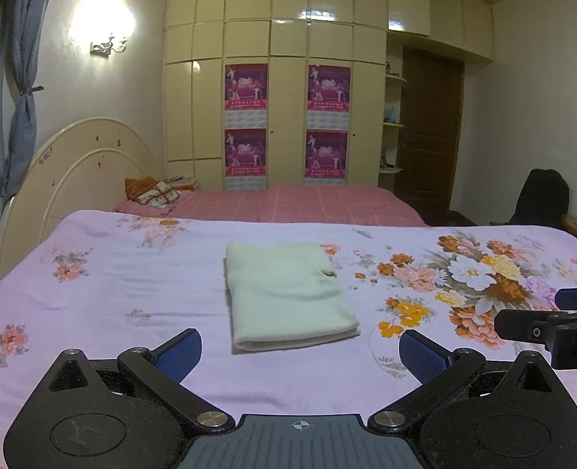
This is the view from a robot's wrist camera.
Please tell me the depth of pixel x=279, y=176 as seen from the camera. Tell me briefly.
Answer: Around 2.87 m.
Please tell me the depth of pixel x=360, y=76 as seen from the camera. Tell me briefly.
Answer: Around 2.51 m.
Please tell me the depth of pixel x=101, y=284 as seen from the camera. Tell me briefly.
Answer: Around 0.50 m.
Please tell me the depth of pixel x=240, y=374 as seen from the camera. Tell me briefly.
Answer: Around 0.34 m.
